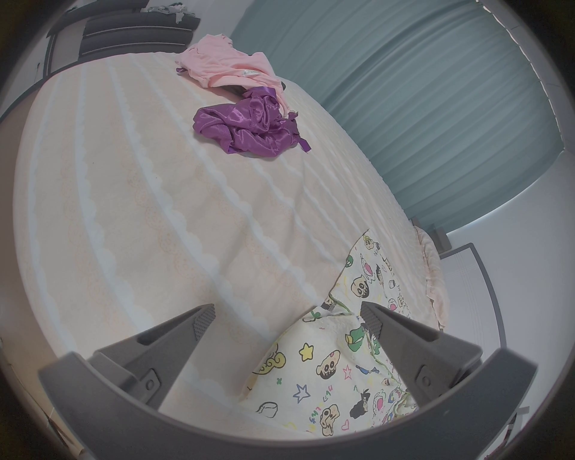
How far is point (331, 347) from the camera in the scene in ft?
0.56

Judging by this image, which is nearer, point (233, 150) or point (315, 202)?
point (233, 150)

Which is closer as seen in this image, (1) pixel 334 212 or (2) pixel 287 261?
(2) pixel 287 261

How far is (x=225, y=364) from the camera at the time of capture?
105 mm

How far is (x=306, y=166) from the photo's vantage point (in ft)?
1.10

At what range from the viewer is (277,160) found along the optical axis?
28.1cm

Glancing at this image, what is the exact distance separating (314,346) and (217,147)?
30.5 cm

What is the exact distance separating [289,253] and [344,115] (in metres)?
1.49

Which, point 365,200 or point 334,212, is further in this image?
point 365,200

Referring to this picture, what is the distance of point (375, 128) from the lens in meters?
1.08

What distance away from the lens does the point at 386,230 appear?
19.59 inches

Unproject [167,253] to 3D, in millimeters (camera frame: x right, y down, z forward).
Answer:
(-108, 21, 119)

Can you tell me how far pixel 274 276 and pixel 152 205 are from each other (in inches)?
5.98

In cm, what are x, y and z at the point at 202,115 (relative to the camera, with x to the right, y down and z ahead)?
(-11.7, -15.9, 16.9)

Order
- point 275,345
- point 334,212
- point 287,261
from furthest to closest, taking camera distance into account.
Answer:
1. point 334,212
2. point 287,261
3. point 275,345

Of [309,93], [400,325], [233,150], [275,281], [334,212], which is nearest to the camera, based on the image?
[400,325]

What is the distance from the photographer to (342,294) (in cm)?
21.5

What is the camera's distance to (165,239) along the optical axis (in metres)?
0.12

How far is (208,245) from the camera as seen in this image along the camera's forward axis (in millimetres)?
147

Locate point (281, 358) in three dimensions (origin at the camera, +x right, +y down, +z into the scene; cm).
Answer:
(-0.5, 13.4, 13.3)

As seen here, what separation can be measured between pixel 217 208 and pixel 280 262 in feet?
0.33

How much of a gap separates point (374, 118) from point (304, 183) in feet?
4.35

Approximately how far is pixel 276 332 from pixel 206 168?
0.22m
